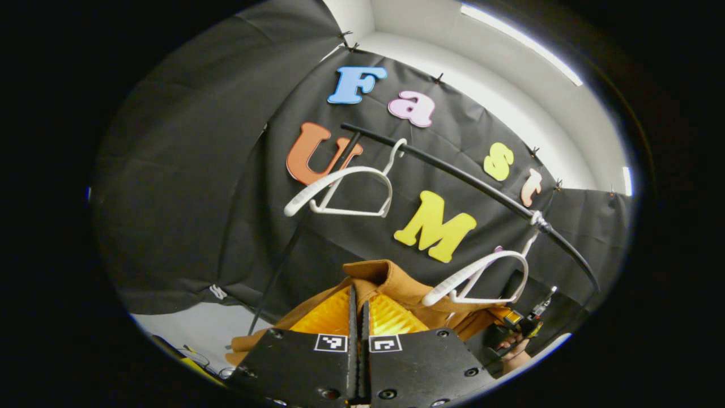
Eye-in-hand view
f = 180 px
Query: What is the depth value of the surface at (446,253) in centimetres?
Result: roughly 75.7 cm
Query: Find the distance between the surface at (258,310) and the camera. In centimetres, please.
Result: roughly 44.9 cm
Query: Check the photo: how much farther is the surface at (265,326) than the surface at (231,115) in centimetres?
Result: roughly 30.3 cm
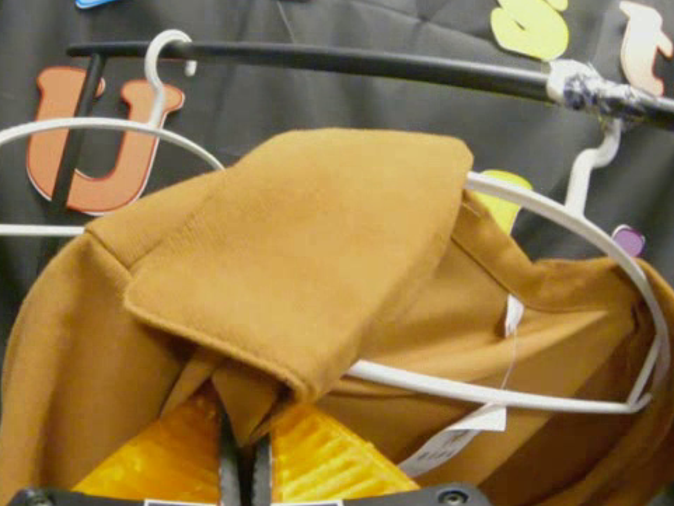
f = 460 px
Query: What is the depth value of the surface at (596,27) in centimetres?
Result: roughly 69.7 cm
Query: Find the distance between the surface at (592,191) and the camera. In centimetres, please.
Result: roughly 75.6 cm
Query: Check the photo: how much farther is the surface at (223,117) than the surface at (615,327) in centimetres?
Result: roughly 47.5 cm
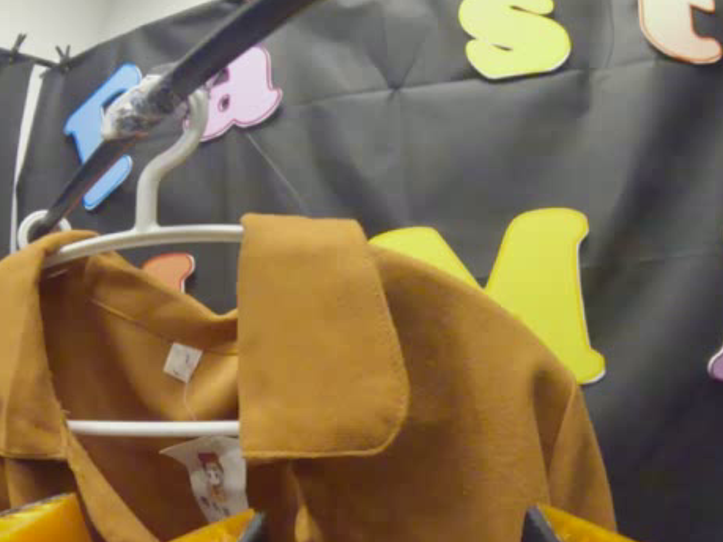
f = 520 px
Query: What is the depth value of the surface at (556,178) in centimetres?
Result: roughly 75.8 cm
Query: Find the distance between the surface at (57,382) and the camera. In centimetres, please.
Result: roughly 22.3 cm
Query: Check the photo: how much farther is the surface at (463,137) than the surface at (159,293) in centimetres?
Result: roughly 55.5 cm
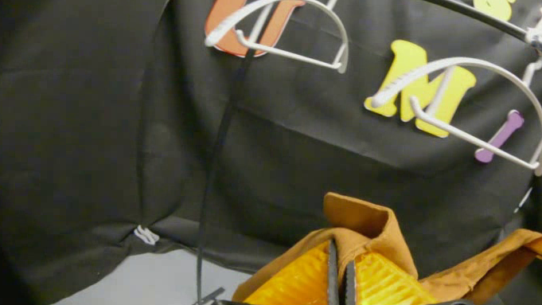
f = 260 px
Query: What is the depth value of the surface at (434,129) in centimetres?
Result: roughly 70.5 cm
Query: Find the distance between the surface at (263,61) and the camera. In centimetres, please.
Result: roughly 73.6 cm
